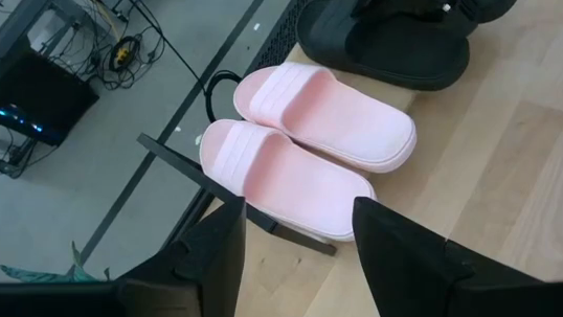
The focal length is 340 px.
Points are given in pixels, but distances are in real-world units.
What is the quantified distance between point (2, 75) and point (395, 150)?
2327 mm

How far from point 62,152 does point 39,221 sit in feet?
1.505

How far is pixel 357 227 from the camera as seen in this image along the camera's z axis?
10.3cm

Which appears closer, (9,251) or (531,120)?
(531,120)

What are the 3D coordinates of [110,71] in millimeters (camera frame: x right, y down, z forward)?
(-1187, -602, 2294)

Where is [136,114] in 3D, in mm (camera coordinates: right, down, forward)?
(-880, -266, 2020)

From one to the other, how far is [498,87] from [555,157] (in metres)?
0.105

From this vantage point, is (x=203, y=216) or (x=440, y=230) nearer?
(x=440, y=230)

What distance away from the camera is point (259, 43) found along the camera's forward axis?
1.843 meters

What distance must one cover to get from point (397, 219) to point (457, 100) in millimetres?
406

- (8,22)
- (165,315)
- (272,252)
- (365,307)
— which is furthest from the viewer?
(8,22)

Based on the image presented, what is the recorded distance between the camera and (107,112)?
7.010 ft

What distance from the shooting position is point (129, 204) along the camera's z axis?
1.773 meters

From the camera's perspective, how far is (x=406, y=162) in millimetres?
428

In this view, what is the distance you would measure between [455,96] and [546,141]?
109mm

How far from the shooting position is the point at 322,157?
1.344ft

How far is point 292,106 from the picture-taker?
40.5cm

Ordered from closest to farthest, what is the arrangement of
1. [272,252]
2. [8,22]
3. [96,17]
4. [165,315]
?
[165,315] < [272,252] < [8,22] < [96,17]

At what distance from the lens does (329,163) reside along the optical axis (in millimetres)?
388

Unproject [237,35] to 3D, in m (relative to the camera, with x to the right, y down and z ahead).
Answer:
(-0.259, -0.714, 1.943)

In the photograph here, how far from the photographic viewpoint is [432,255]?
0.068 m

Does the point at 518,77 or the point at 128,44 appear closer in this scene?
the point at 518,77

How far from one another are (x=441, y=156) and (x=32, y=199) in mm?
2490
